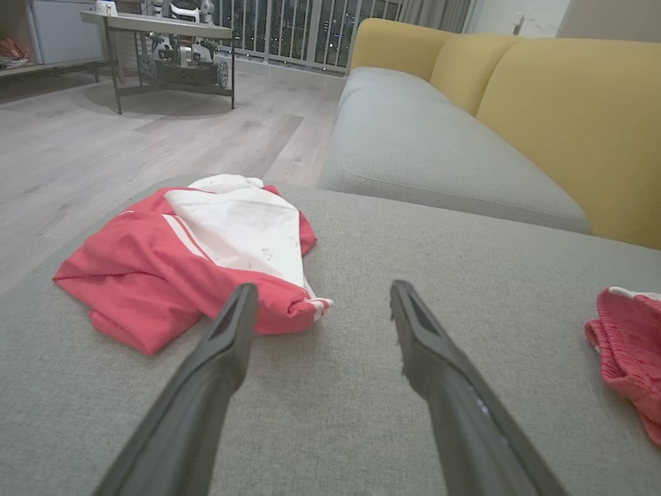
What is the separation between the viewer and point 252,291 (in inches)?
3.87

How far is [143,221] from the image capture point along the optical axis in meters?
0.27

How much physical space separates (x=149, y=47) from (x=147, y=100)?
73.6 cm

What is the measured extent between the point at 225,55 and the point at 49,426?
4.09m

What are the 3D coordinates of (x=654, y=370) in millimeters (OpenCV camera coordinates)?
(223, 84, 222)

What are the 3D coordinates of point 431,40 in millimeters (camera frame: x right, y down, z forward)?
(738, -1518, 2506)

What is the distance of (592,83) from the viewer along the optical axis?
837mm

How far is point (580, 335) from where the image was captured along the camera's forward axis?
0.28m

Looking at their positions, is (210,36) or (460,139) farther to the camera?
(210,36)

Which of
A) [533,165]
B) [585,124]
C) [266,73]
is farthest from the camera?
[266,73]

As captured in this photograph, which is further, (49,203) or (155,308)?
(49,203)

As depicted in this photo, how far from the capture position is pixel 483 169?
729 mm

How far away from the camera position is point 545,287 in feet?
1.10

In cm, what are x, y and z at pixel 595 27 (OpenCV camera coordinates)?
(106.3, -88.8, 134.9)

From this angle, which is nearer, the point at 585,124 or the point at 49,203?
the point at 585,124

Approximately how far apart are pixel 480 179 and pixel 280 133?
4.969ft

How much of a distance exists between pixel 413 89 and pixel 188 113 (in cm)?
131.0

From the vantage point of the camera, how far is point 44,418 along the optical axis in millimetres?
176

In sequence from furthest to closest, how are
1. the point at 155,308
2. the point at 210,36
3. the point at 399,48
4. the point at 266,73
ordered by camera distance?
1. the point at 266,73
2. the point at 399,48
3. the point at 210,36
4. the point at 155,308

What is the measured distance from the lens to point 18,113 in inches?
63.43

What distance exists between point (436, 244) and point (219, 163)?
1297 mm

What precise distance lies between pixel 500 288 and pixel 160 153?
1527 millimetres

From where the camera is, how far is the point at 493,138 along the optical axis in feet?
3.48
